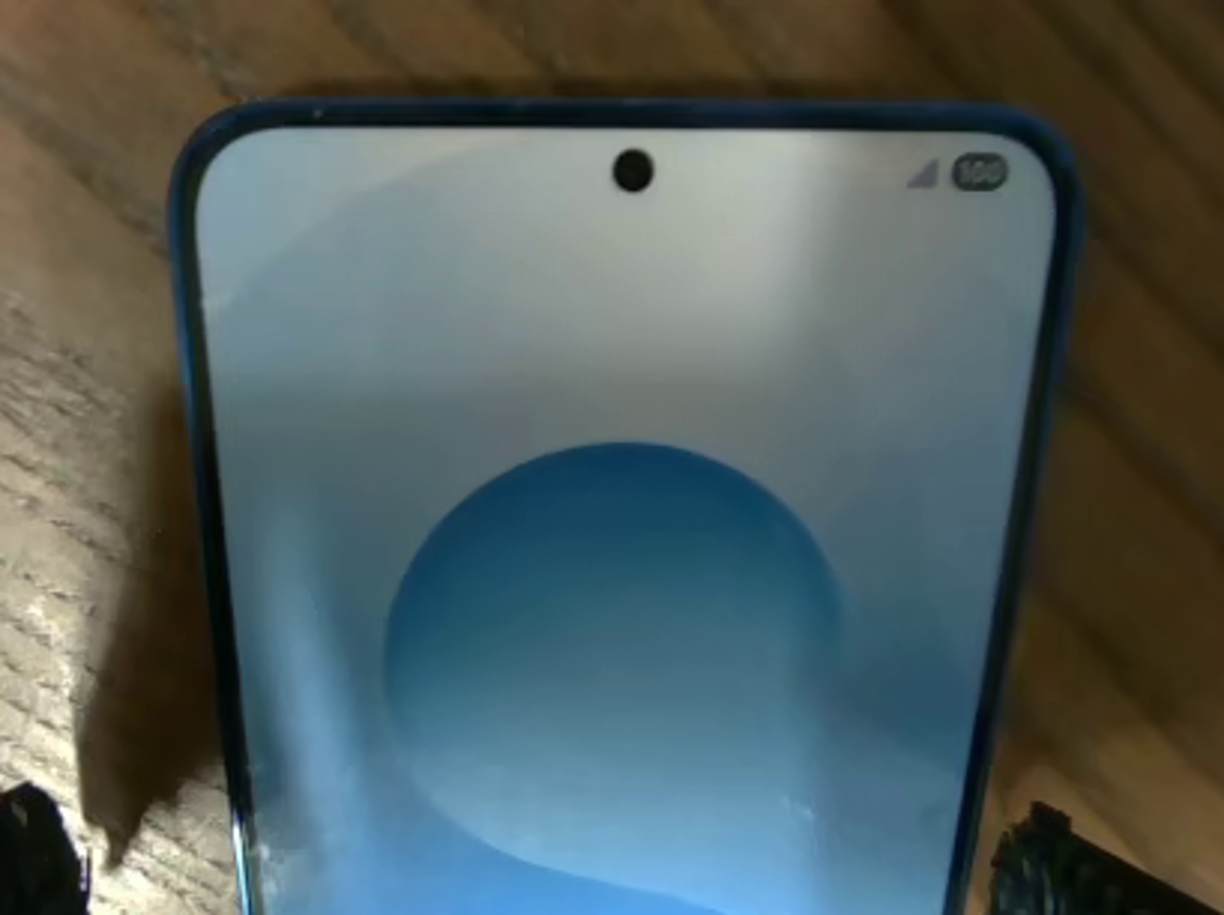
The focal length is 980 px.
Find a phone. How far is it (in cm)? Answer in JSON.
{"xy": [626, 345], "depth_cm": 8.3}
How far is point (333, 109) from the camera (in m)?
0.079
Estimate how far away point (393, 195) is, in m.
0.079
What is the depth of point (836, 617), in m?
0.091
